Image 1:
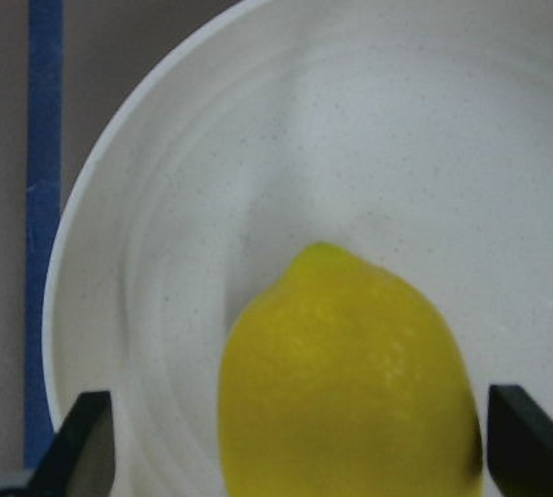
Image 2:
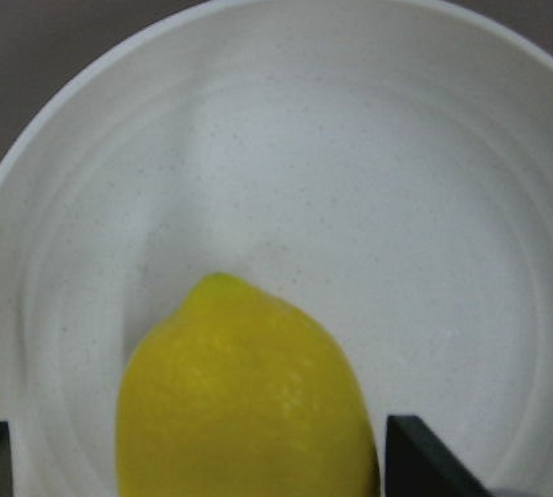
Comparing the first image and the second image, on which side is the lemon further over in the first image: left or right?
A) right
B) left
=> A
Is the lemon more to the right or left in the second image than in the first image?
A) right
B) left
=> B
